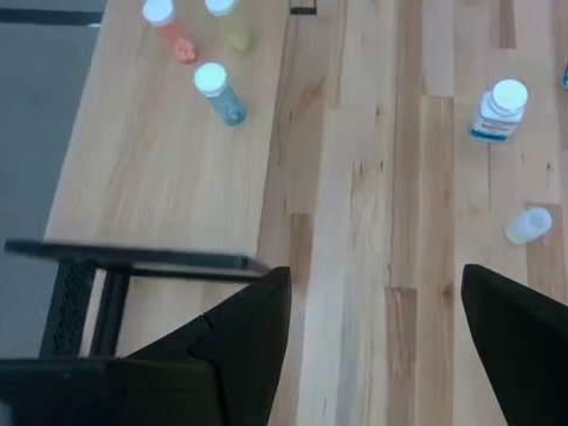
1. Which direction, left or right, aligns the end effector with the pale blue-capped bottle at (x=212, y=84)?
left
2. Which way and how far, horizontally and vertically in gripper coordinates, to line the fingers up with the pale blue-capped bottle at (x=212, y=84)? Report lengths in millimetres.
left by 114 millimetres / up by 51 millimetres
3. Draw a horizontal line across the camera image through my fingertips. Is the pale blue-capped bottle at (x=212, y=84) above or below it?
above
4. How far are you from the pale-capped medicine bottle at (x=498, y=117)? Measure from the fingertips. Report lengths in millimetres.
~402 millimetres
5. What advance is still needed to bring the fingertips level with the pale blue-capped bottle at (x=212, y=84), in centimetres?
~22.5 centimetres
